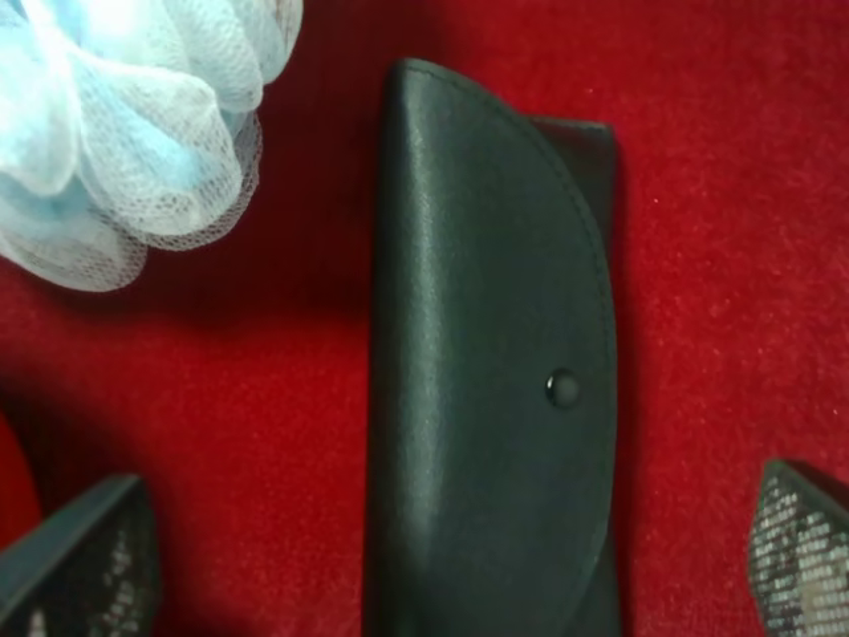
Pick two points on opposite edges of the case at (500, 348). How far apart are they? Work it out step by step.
True size ≈ 6.5 cm
Opposite edges: (372, 348), (616, 348)
Apparent size = 616 − 372 = 244 px
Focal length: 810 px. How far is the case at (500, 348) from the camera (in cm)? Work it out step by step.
Depth = focal length × true size ÷ apparent size = 810 × 6.5 ÷ 244 = 21.6 cm
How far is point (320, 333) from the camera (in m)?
0.239
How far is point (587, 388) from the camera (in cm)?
21.0
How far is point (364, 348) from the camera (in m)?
0.240
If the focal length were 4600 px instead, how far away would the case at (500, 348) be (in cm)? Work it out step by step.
Depth = focal length × true size ÷ apparent size = 4600 × 6.5 ÷ 244 = 122.5 cm
